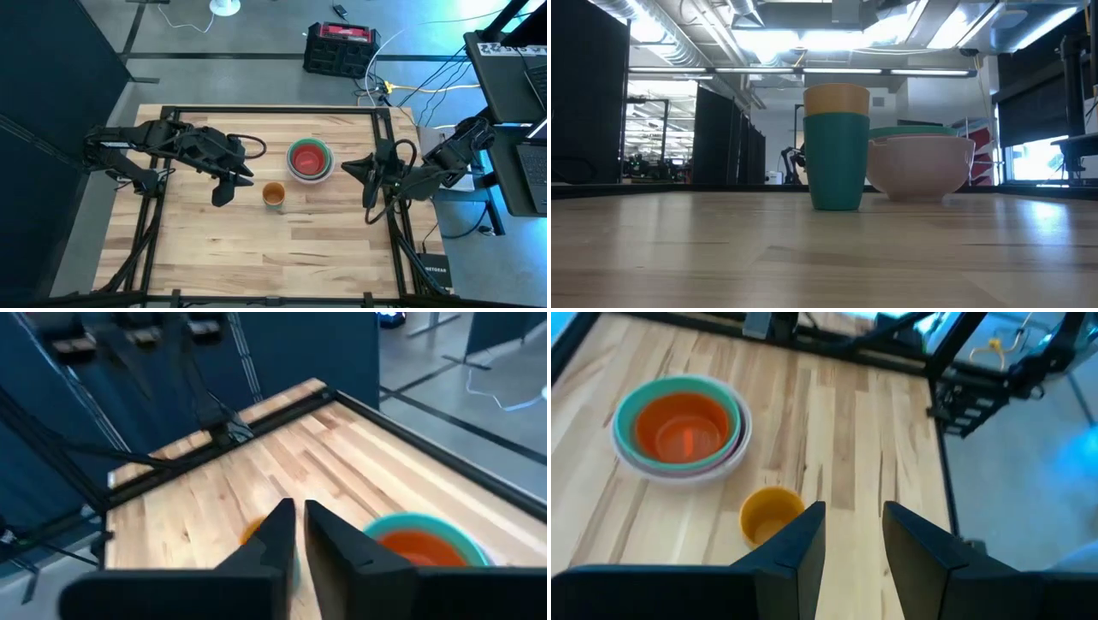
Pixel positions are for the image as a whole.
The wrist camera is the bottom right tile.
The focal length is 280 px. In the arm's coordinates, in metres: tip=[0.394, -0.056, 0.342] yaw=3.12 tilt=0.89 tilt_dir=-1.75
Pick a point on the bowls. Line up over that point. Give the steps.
Bowls: at (680, 429)
Where the gripper would land: (791, 599)
Gap right in the image ~ -0.190 m
Gap up in the image ~ 0.226 m
Image right, in the arm's axes = (cos(yaw), sin(yaw)) = (cos(3.12), sin(3.12)) = (-1.000, 0.022)
Image up, in the arm's axes = (-sin(yaw), cos(yaw)) = (-0.022, -1.000)
Move = gap right * image right + gap up * image up = -0.190 * (-1.000, 0.022) + 0.226 * (-0.022, -1.000) = (0.185, -0.230) m
Target = tip + move = (0.394, -0.056) + (0.185, -0.230) = (0.579, -0.286) m
Length of the move = sqrt(0.185**2 + (-0.230)**2) = 0.295 m
Lined up to begin with (within 0.02 m)? 0.295 >= 0.02, so no
